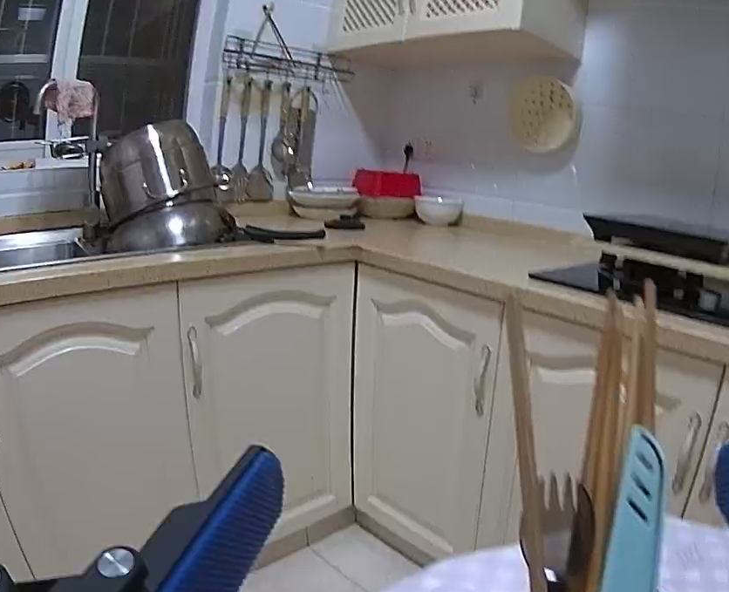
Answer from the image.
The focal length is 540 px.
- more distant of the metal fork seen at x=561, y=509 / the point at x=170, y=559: The metal fork seen at x=561, y=509
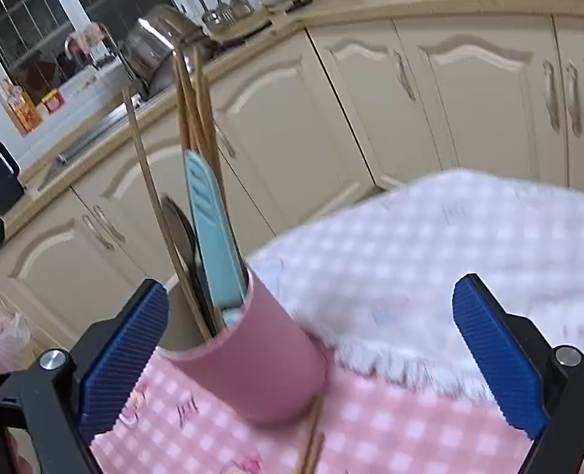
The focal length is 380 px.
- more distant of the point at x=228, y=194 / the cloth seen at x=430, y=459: The point at x=228, y=194
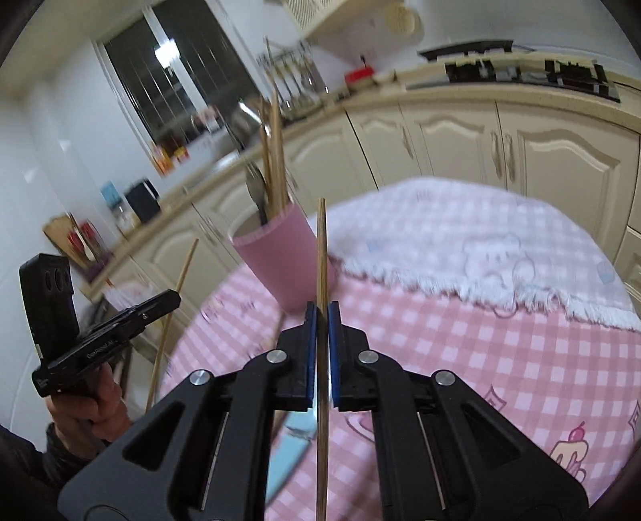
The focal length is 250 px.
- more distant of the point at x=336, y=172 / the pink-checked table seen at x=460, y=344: The point at x=336, y=172
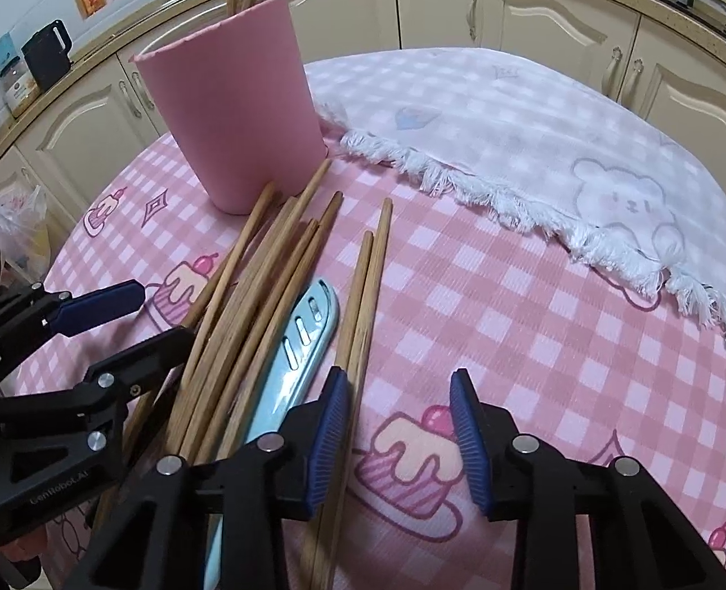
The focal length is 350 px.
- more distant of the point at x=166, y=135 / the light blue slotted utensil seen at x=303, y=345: The point at x=166, y=135
